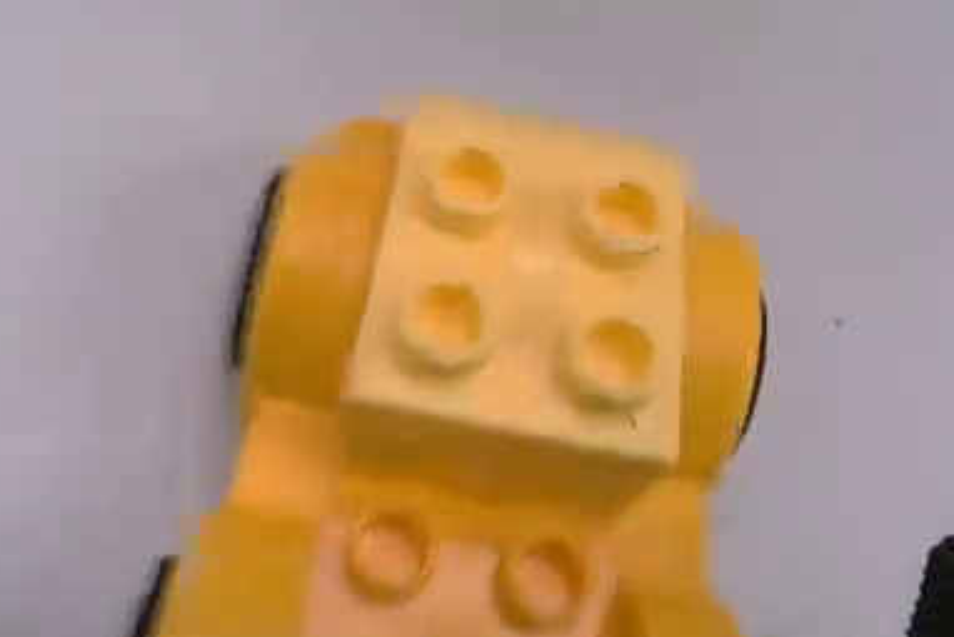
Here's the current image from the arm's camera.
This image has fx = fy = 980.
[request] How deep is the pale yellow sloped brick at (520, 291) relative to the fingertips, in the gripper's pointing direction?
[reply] 1.5 centimeters
